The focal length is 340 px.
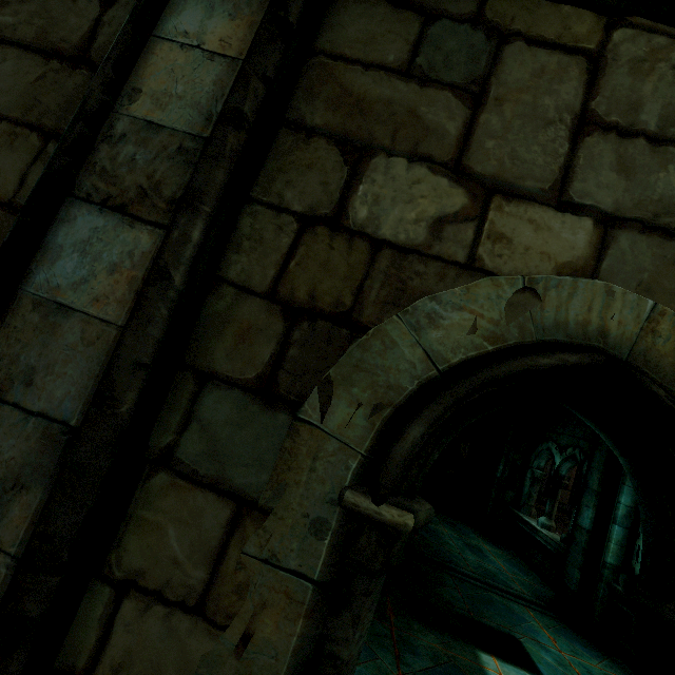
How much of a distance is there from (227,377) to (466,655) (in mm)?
5023

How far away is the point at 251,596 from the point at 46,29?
6.88 feet

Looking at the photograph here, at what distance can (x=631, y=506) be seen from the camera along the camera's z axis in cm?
579

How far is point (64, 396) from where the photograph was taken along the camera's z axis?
2.95ft

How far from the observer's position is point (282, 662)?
2.95 feet

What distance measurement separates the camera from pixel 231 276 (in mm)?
1080

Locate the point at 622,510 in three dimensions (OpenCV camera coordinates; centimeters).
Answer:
(489, 297, 578)

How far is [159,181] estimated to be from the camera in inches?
38.8

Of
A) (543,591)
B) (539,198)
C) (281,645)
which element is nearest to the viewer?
(281,645)

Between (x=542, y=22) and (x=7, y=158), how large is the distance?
193cm

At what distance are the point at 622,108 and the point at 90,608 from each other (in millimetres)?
2217

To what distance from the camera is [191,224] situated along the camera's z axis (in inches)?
36.5

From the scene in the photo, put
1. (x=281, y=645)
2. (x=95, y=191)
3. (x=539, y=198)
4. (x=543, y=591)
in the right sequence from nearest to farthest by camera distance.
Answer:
(x=281, y=645) < (x=95, y=191) < (x=539, y=198) < (x=543, y=591)

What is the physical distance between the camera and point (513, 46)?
1158 mm

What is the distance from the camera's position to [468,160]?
1.11 metres

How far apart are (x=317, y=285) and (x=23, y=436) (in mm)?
889

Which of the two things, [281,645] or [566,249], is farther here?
[566,249]

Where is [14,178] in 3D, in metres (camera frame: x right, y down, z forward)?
(-1.13, -0.55, 1.18)

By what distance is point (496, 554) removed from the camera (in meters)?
8.01

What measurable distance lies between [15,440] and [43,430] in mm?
79

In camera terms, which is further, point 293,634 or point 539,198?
point 539,198

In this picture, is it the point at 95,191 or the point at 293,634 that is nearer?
the point at 293,634

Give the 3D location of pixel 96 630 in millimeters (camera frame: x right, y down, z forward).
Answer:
(-666, 809, 933)
